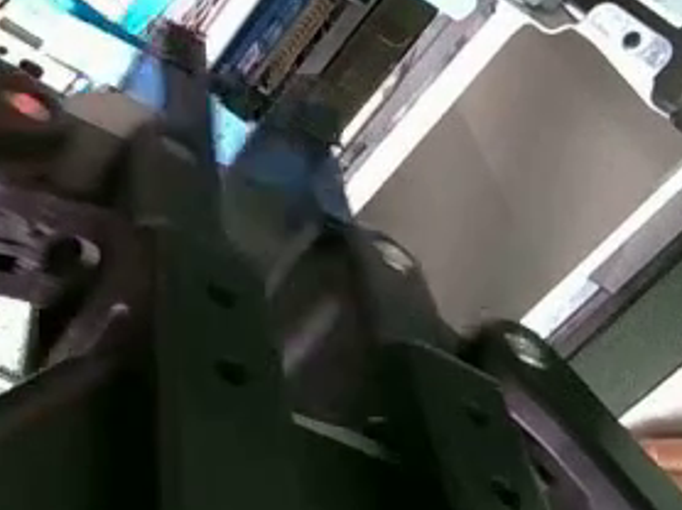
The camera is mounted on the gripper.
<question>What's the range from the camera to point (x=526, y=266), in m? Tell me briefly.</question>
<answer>The distance between the lens and point (x=526, y=266) is 0.234 m.</answer>
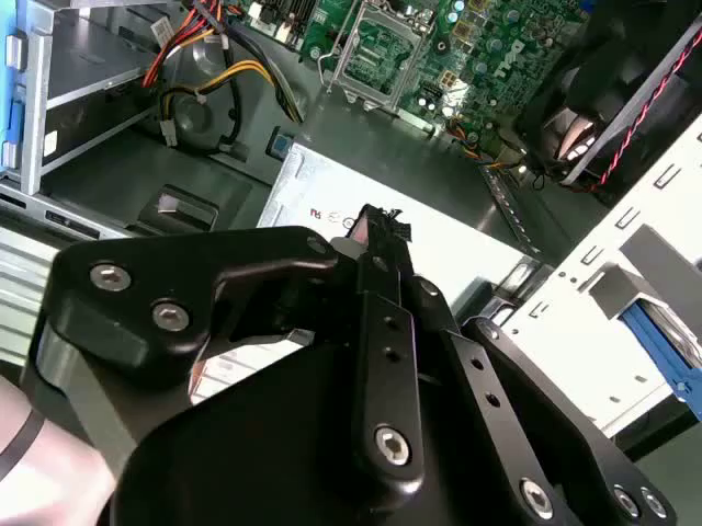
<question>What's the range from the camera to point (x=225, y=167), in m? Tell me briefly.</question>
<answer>The distance between the lens and point (x=225, y=167) is 0.359 m.</answer>
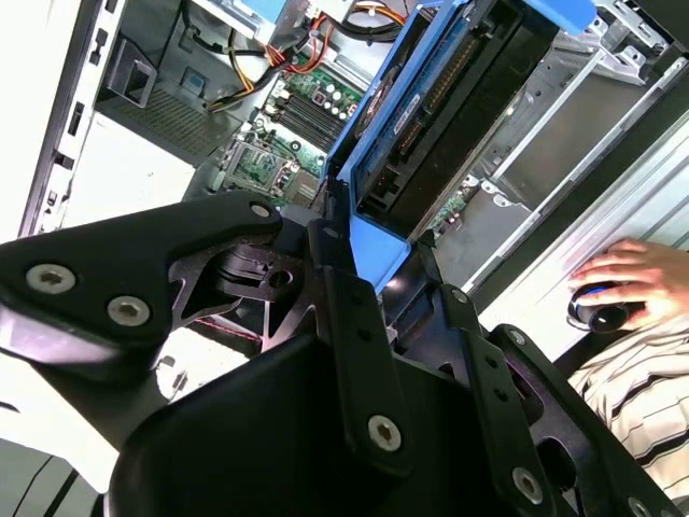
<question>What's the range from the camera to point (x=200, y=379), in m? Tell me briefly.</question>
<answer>The distance between the lens and point (x=200, y=379) is 0.651 m.</answer>
